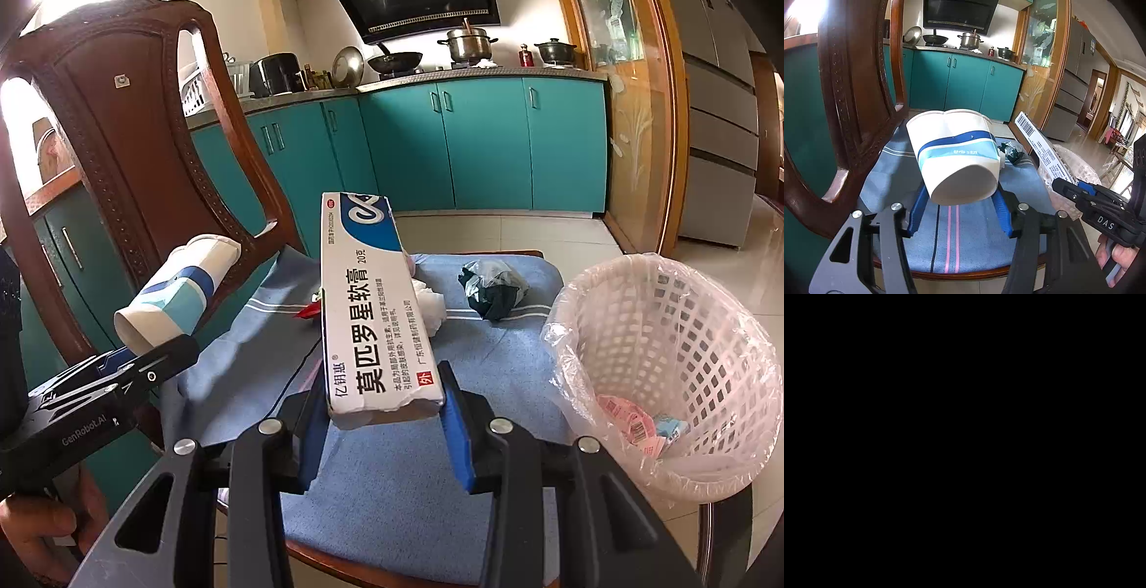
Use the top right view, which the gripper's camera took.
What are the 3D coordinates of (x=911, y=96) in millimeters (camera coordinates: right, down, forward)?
(-546, -560, 1468)

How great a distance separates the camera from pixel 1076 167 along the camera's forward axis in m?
0.386

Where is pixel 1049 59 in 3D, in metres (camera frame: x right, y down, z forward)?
(0.830, -0.791, 0.898)

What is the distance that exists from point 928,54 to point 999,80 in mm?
826

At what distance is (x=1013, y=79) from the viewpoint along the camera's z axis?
1.388 m

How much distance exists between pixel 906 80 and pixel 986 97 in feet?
2.965

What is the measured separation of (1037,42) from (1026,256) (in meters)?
1.762

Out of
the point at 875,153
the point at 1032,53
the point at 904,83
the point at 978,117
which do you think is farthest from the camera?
the point at 1032,53

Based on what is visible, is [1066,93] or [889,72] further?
[1066,93]

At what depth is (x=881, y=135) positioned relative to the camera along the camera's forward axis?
25.0 centimetres

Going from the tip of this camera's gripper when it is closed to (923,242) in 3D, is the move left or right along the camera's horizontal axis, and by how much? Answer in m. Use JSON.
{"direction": "left", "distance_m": 0.055}

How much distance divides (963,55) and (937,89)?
46.9cm

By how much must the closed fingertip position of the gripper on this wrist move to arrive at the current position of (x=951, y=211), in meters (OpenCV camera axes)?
(-0.014, 0.084, 0.101)

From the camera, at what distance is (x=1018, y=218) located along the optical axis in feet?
0.226

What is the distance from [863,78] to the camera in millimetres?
173

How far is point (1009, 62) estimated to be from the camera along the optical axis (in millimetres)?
1279

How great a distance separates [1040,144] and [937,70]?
1.450 m

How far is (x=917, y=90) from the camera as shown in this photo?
4.687 feet

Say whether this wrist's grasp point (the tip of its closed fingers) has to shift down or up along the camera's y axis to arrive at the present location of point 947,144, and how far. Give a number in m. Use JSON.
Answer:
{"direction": "up", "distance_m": 0.036}

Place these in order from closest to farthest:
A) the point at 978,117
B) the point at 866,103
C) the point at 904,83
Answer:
1. the point at 978,117
2. the point at 866,103
3. the point at 904,83

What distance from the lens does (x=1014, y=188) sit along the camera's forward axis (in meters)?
0.292

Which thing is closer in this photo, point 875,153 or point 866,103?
point 866,103

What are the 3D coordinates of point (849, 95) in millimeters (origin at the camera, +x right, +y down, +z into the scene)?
(-157, -72, 144)

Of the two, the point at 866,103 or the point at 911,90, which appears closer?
the point at 866,103

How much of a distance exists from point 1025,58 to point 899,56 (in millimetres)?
1666

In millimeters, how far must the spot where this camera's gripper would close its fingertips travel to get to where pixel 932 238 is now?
131

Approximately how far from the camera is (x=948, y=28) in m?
1.337
